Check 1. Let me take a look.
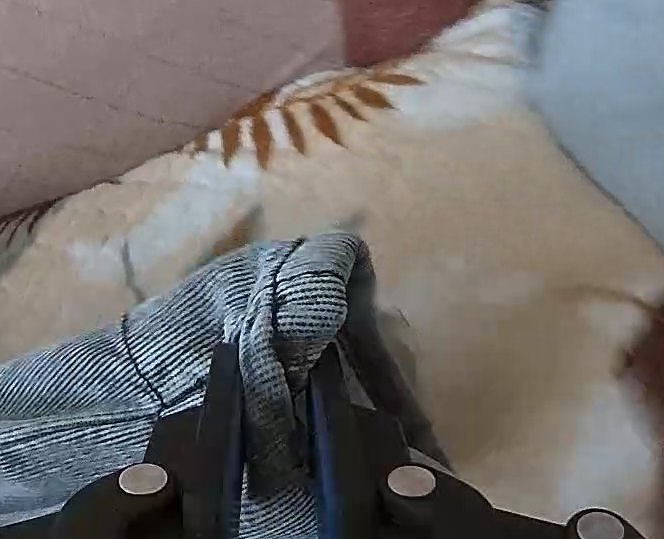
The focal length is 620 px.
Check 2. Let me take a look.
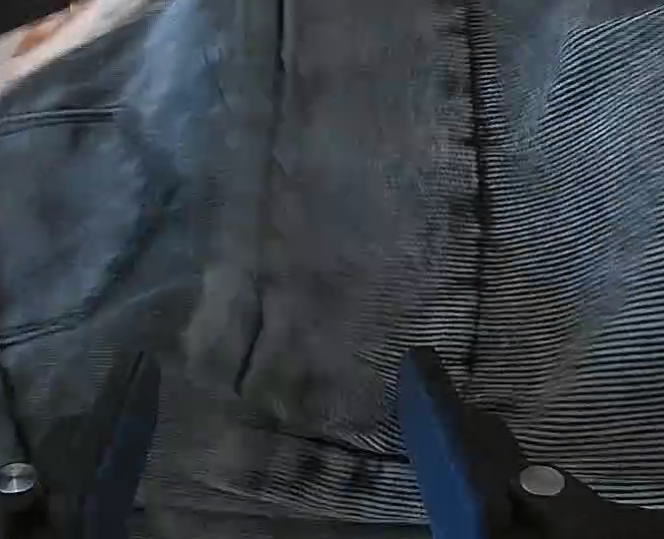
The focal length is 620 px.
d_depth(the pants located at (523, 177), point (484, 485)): 6 centimetres
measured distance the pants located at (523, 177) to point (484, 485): 8 centimetres
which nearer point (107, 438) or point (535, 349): Point (107, 438)
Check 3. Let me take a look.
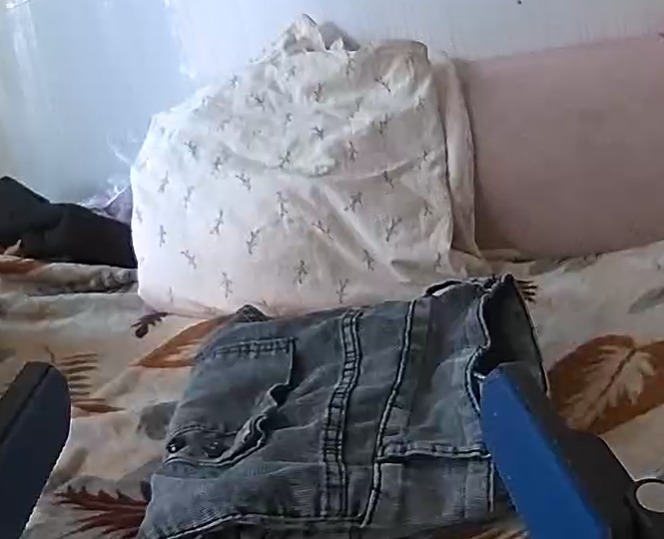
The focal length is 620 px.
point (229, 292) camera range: 63 centimetres
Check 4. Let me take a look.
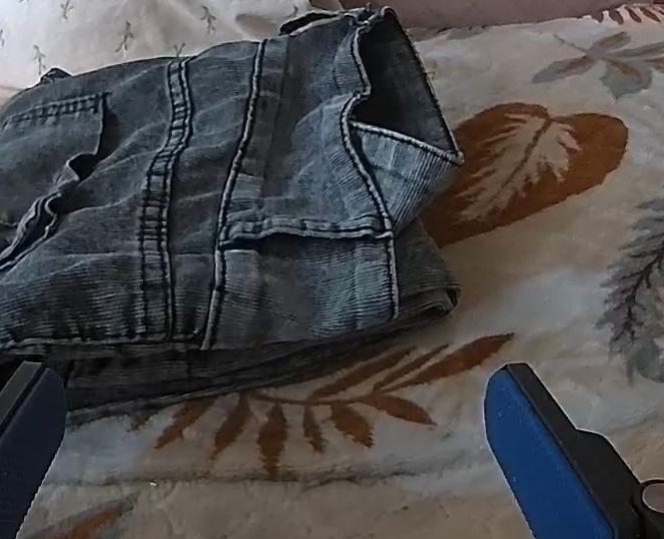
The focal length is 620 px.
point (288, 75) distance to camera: 30 centimetres
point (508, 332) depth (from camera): 24 centimetres
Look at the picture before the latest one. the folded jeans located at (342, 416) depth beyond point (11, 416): 28 centimetres
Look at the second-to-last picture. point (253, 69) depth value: 73 centimetres
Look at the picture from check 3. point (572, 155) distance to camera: 65 centimetres
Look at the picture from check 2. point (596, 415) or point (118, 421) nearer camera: Point (118, 421)
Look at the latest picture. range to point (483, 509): 18 centimetres
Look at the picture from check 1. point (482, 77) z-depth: 33 centimetres
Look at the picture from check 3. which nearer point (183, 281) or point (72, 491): Point (72, 491)
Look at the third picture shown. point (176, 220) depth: 67 centimetres
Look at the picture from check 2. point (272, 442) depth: 15 centimetres
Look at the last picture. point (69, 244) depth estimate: 21 centimetres
